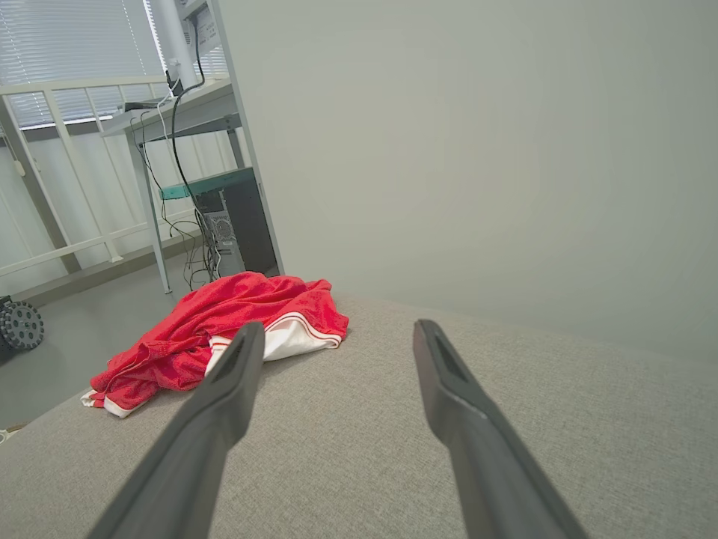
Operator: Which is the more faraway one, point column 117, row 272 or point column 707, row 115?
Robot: Point column 117, row 272.
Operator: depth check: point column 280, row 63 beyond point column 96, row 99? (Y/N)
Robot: N.
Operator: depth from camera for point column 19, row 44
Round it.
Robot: 1.71 meters.
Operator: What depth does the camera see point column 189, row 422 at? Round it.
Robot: 0.07 meters.
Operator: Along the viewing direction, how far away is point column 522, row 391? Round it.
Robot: 0.29 meters.
